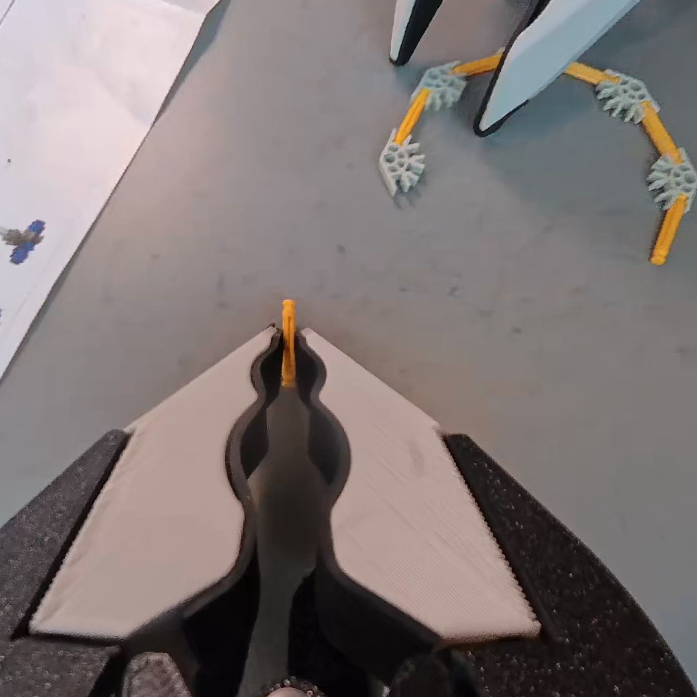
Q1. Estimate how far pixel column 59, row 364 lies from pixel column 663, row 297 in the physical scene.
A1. 19.0 centimetres

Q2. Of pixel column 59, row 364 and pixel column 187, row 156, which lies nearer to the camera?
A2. pixel column 59, row 364

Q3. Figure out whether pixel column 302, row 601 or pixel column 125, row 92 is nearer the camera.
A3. pixel column 302, row 601

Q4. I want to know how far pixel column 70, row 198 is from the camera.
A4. 16.4 centimetres

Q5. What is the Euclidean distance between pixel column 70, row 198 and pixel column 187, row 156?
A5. 4.0 centimetres

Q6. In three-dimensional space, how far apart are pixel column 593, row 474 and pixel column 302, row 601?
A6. 9.2 centimetres

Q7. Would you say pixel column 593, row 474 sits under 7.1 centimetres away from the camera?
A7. no

